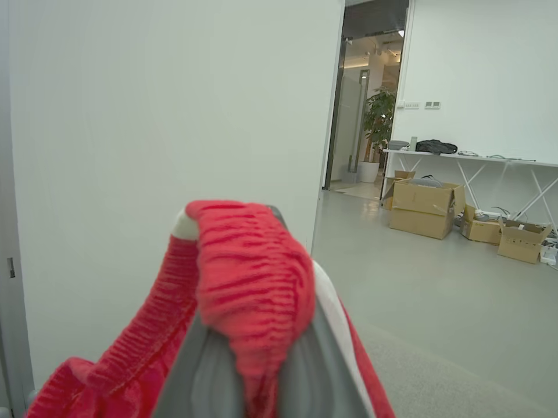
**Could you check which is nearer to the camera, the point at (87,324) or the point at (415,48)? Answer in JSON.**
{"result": "point at (87,324)"}

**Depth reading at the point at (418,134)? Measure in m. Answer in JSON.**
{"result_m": 3.39}

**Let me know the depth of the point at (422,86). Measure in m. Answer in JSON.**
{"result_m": 3.29}

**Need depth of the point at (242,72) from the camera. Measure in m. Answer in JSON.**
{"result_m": 0.69}

